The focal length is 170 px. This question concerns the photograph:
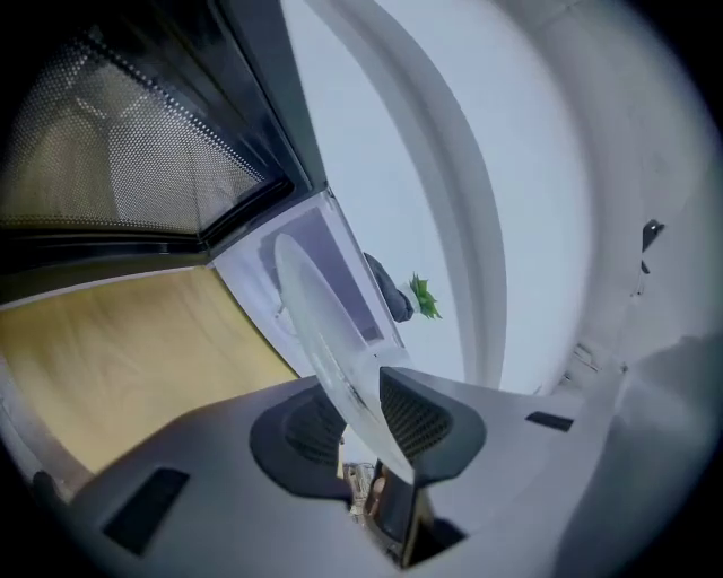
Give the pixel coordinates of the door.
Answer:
(114, 146)

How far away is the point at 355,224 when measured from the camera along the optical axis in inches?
21.70

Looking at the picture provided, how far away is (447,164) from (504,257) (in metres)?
0.41

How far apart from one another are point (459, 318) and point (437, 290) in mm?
222

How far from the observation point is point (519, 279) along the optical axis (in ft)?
1.82

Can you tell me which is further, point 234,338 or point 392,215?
point 392,215

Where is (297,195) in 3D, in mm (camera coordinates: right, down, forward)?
(-85, -123, 201)

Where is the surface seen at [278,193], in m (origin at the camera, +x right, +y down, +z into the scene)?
(-0.103, -0.117, 0.182)

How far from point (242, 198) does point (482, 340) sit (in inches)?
45.55

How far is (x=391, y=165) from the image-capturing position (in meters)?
0.51

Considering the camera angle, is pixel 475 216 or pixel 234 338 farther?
pixel 475 216

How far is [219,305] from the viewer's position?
0.24 metres

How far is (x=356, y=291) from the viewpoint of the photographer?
12.12 inches

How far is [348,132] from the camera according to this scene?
0.45 metres

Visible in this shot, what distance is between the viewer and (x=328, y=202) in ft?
0.79

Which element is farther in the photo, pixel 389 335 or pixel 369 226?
pixel 369 226

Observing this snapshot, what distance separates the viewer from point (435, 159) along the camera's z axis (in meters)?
0.52

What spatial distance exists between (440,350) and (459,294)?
31.3cm
